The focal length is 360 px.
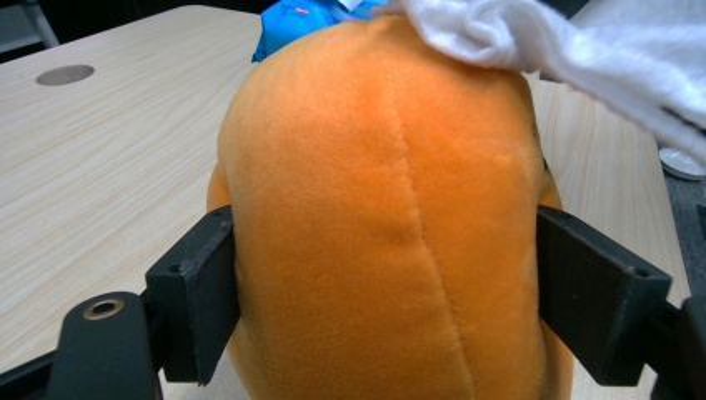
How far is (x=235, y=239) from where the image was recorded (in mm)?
77

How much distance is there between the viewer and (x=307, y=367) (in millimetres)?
68

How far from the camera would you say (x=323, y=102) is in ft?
0.22

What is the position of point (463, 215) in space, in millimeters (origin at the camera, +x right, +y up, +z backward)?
(20, -3, -66)

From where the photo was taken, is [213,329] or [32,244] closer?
[213,329]

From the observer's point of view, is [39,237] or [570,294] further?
[39,237]

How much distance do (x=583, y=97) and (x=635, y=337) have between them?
1.104 ft

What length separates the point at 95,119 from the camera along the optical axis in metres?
0.29

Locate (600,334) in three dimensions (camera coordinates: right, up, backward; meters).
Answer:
(0.048, -0.026, -0.069)

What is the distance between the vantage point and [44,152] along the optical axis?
0.26 metres

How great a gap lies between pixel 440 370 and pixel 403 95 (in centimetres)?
5.1

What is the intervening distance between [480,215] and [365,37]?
42 millimetres

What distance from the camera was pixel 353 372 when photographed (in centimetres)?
6.6

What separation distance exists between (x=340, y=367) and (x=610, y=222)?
0.22 metres

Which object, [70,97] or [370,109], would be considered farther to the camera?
[70,97]

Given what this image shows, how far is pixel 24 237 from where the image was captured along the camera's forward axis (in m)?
0.20

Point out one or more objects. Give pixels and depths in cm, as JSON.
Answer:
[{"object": "plush", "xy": [392, 219], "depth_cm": 6.4}]

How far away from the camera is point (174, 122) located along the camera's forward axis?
0.955 feet
